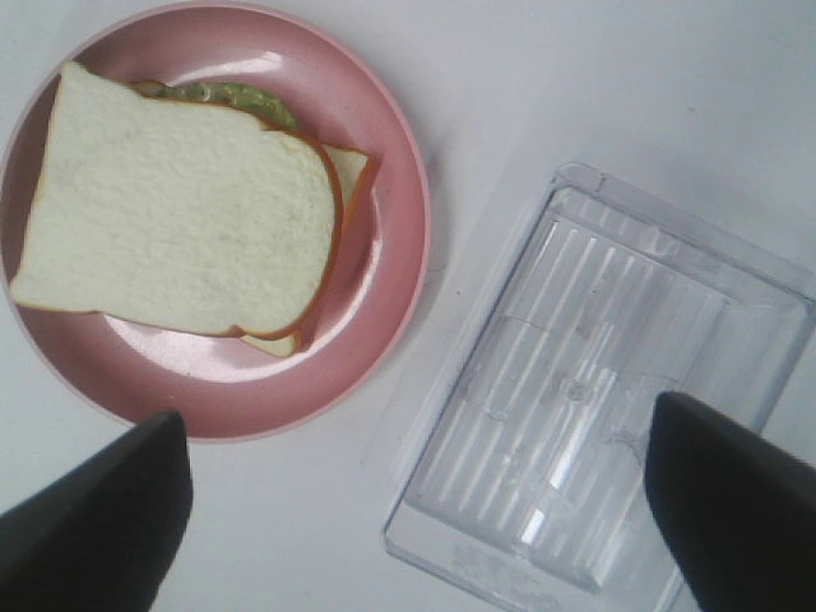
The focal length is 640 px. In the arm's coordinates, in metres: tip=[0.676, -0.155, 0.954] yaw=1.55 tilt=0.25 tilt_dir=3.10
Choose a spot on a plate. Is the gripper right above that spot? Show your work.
Plate: pixel (384, 320)
Where the gripper would land: (397, 304)
Error right in the image ≈ -0.007 m
Error up in the image ≈ -0.009 m
Image right, in the arm's axes = (cos(yaw), sin(yaw)) = (cos(1.55), sin(1.55)) = (0.021, 1.000)
Image up, in the arm's axes = (-sin(yaw), cos(yaw)) = (-1.000, 0.021)
Move = error right * image right + error up * image up = -0.007 * (0.021, 1.000) + (-0.009) * (-1.000, 0.021) = (0.009, -0.007) m
Target = tip + move = (0.676, -0.155) + (0.009, -0.007) = (0.685, -0.162) m
Distance to move = sqrt(0.009^2 + (-0.007)^2) = 0.011 m
Lined up (within 0.02 m)? 0.011 < 0.02, so yes
